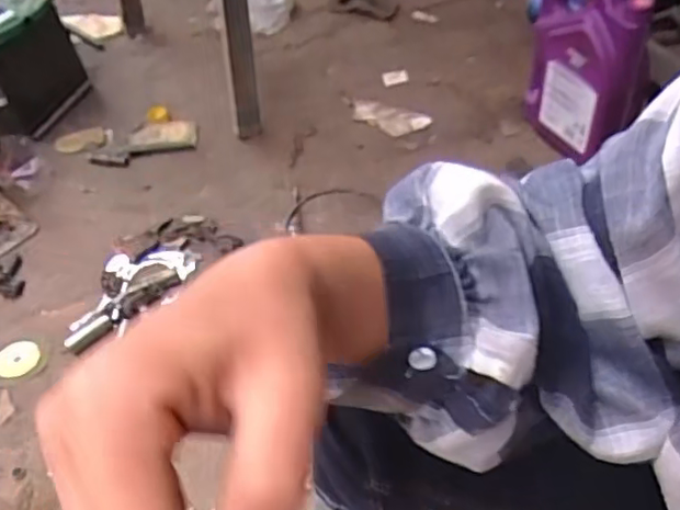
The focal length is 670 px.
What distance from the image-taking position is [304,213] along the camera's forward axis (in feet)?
3.637

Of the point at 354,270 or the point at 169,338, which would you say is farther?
the point at 354,270

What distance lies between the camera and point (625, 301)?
31.1 cm

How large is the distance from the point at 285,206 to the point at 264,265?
951mm

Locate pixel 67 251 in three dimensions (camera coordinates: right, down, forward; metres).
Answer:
(-0.436, 0.000, 1.117)

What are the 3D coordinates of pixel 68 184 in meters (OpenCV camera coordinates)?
(-0.456, -0.113, 1.187)

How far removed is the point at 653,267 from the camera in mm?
286

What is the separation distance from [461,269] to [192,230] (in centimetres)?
85.7

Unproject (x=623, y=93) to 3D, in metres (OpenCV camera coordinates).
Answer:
(0.507, -0.283, 1.189)

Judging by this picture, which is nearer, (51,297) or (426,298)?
(426,298)

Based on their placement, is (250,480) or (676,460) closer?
(250,480)

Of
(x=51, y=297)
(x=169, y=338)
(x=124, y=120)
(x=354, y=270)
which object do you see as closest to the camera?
(x=169, y=338)

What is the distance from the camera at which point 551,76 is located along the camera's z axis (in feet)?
3.761

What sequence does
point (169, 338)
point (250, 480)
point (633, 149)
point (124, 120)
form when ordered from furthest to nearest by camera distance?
point (124, 120) → point (633, 149) → point (169, 338) → point (250, 480)

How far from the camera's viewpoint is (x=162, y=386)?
0.171 meters

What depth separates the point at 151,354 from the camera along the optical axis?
0.580 feet

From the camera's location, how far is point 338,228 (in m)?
1.099

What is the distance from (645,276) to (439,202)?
0.327ft

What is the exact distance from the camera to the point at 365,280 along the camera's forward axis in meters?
0.261

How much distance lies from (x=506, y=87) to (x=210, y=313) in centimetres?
123.6

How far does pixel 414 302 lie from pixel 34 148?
1066 mm

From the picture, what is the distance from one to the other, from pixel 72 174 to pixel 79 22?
1.184 feet

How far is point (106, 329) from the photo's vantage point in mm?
989
